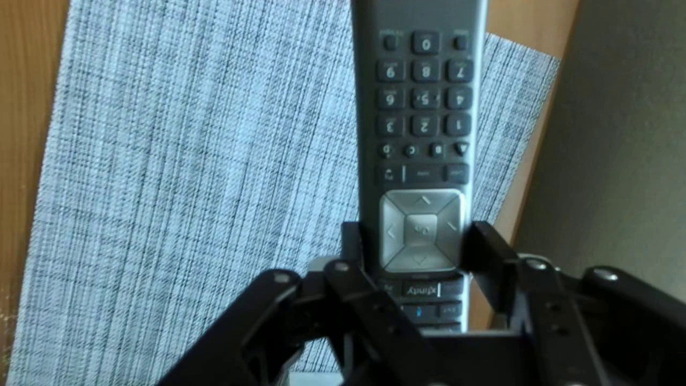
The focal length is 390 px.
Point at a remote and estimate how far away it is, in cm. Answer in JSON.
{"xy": [418, 36], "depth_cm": 14.1}
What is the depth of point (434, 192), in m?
0.153
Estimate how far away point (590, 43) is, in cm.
29.0
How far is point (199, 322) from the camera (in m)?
0.315
